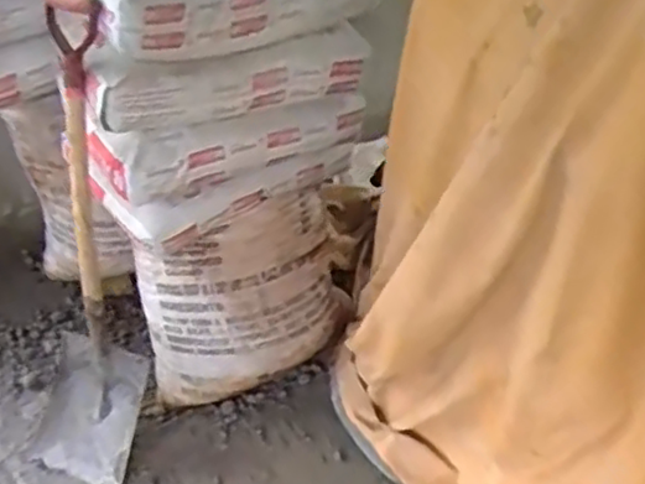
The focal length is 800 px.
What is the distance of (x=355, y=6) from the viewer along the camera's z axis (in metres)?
1.648

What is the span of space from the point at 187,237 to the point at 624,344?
94.1cm

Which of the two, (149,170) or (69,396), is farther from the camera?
(69,396)

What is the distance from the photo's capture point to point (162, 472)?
186.8 cm

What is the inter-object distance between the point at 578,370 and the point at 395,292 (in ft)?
1.195

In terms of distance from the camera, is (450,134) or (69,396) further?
(69,396)

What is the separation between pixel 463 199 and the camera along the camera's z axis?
3.816ft

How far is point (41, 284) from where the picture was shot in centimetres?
249.2

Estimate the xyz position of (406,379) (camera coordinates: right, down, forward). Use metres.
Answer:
(0.182, 0.297, 1.723)

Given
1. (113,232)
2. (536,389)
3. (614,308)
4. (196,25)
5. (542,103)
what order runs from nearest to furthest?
(542,103), (614,308), (536,389), (196,25), (113,232)

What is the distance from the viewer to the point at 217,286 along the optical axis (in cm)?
179.2

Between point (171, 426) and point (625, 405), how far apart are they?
1.124 meters

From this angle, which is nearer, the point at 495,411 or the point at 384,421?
the point at 495,411

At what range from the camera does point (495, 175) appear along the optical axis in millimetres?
1086

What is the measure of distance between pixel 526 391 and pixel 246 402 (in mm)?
824

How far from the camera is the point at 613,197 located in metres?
0.948

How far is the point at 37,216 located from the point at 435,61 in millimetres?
1407

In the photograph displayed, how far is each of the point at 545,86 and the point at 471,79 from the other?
0.229m

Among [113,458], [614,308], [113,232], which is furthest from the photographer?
[113,232]

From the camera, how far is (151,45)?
1.422 meters

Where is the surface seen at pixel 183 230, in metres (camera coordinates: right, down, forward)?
(-0.291, -0.024, 1.680)

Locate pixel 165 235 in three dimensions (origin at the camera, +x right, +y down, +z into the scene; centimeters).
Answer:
(-32.8, -1.3, 166.8)

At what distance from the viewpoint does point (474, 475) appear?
1.718m
